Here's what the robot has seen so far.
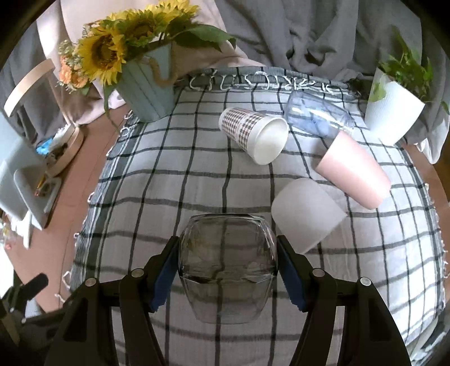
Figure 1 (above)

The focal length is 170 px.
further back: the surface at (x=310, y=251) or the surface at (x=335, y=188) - The surface at (x=335, y=188).
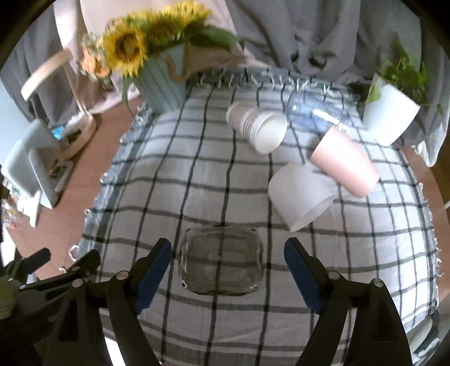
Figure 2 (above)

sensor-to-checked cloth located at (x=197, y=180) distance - 26.0 cm.
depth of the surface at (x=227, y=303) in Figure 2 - 17.2 cm.
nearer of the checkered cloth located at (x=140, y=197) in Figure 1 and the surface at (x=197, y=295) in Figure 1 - The surface at (x=197, y=295) in Figure 1.
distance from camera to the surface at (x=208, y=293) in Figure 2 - 17.9 cm.
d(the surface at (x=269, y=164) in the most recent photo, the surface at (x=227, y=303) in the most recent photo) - 21.0 cm.
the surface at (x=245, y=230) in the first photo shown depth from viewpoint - 10.3 cm.
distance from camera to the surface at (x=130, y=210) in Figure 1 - 22.6 cm.
